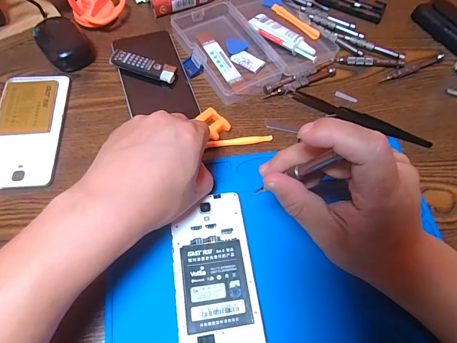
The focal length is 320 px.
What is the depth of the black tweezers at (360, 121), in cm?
37.5
